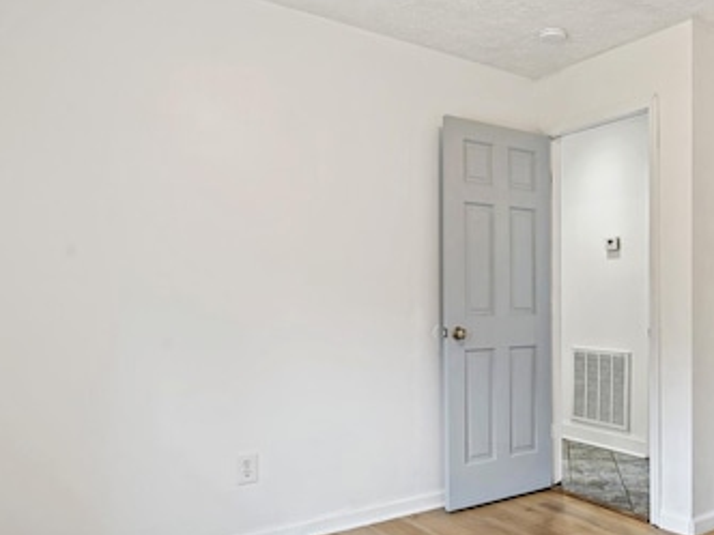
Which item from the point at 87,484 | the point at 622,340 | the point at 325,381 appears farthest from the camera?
the point at 622,340

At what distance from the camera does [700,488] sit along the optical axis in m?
2.82

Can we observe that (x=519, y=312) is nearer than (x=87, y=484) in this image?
No

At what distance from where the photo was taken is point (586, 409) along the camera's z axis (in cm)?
482

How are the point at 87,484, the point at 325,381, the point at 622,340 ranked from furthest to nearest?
the point at 622,340
the point at 325,381
the point at 87,484

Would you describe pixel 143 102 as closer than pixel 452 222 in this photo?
Yes

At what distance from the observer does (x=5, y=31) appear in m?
2.72

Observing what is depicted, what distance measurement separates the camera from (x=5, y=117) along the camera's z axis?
2691 millimetres

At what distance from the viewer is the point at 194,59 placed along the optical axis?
9.90ft

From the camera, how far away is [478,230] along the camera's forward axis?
139 inches

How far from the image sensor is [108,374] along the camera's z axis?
2780mm

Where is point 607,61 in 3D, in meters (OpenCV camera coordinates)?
(1.35, -1.11, 3.41)

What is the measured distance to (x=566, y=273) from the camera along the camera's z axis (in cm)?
504

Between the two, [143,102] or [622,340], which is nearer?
[143,102]

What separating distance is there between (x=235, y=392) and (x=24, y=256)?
94 centimetres

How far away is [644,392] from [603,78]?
2258 millimetres

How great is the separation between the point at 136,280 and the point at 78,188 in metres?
0.40

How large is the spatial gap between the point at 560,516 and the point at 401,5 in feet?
8.63

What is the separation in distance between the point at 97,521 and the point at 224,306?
0.97 meters

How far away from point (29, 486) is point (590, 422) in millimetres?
3696

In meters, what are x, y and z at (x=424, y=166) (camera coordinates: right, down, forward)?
(0.38, -0.53, 3.53)

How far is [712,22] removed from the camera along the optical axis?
297 cm

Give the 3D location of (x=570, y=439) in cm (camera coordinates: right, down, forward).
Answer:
(170, 137, 490)
